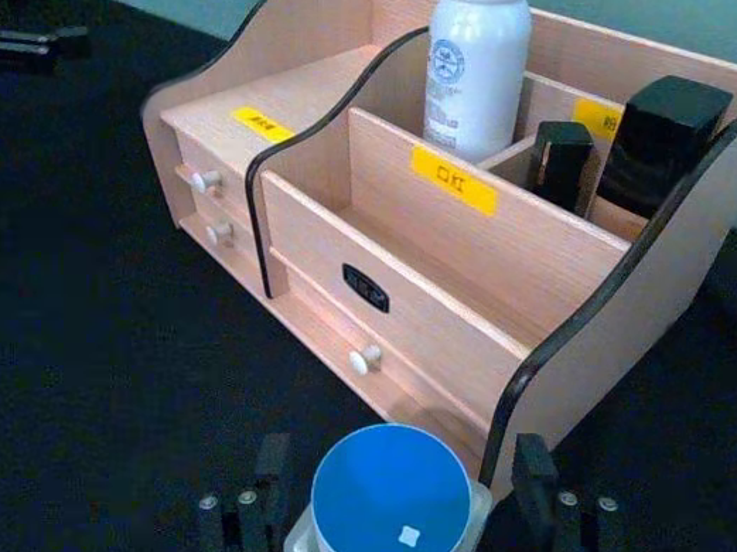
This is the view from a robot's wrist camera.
<question>From where the camera sits, does the watermelon frost at column 393, row 494 lie nearer than the tiered storage box at column 354, row 232? Return a boolean.</question>
<answer>True</answer>
<question>From where the camera sits, does pixel column 98, row 490 lie nearer than pixel column 14, row 222? Return a boolean.</question>
<answer>True</answer>
<question>From where the camera sits, does pixel column 633, row 415 lie nearer than pixel column 306, row 306? Return a boolean.</question>
<answer>True</answer>
<question>From where the camera sits, does pixel column 541, row 479 lie nearer than the facial cleanser at column 480, row 54? Return a boolean.</question>
<answer>True</answer>
<question>From where the camera sits, does pixel column 186, row 173 lie nearer than pixel column 734, row 524? Return a boolean.</question>
<answer>False</answer>
